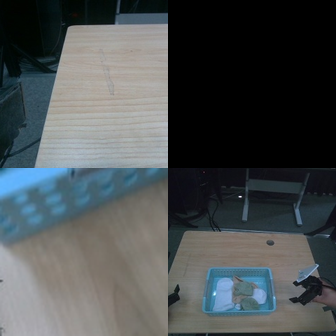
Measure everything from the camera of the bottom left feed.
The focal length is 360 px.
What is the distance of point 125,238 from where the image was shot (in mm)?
224

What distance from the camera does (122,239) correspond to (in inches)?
8.84

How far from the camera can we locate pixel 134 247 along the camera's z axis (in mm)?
222

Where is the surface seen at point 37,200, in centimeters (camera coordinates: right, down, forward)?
(-2.4, -2.6, 18.9)

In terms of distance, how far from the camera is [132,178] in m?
0.211

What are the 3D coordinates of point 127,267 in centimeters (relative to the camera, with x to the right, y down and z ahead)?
(2.7, 1.0, 21.9)

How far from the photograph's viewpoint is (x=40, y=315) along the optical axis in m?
0.217

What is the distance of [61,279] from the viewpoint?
0.222m

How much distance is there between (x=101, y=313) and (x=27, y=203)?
0.077 meters

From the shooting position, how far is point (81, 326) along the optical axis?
212 mm

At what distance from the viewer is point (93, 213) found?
0.232 metres

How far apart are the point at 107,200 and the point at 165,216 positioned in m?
0.038

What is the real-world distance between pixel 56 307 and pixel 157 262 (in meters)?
0.067

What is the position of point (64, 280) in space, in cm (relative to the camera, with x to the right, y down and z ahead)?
(-1.1, 1.8, 22.1)

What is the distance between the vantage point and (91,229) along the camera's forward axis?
22.9cm
